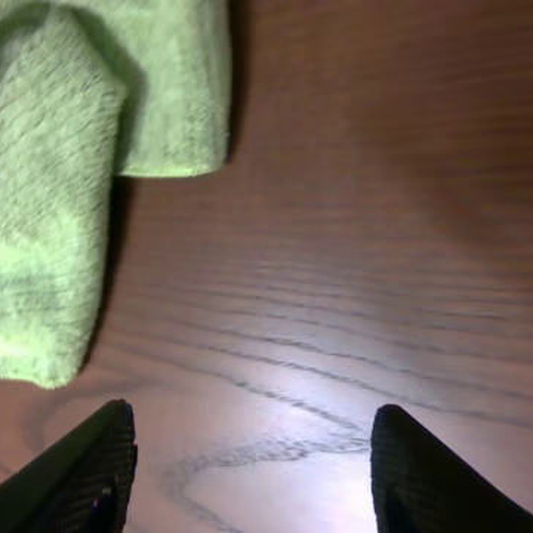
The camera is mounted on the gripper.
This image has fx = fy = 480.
<question>Tell me how far into the scene the green cloth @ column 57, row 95 sits, measured from the camera. (in mm)</question>
<answer>Around 187 mm</answer>
<question>Is the green cloth located on the left relative to the gripper in this image?</question>
<answer>Yes</answer>
